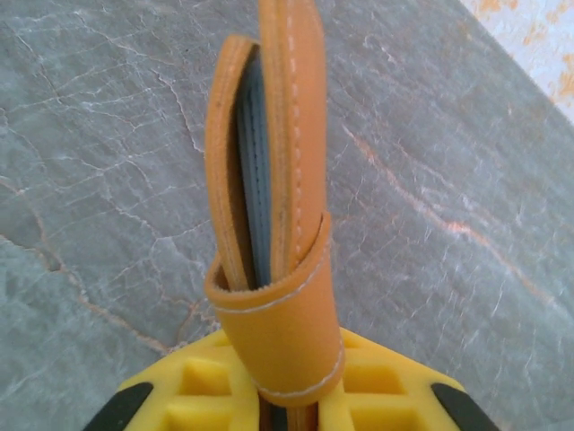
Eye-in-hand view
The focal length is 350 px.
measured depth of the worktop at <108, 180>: 15.5 centimeters
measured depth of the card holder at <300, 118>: 5.0 centimeters
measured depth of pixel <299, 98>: 4.9 centimeters
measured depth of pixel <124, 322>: 13.0 centimeters
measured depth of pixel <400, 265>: 19.3 centimeters
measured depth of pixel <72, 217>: 14.2 centimeters
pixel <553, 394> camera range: 18.8 centimeters
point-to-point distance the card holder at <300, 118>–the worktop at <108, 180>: 13.4 centimeters
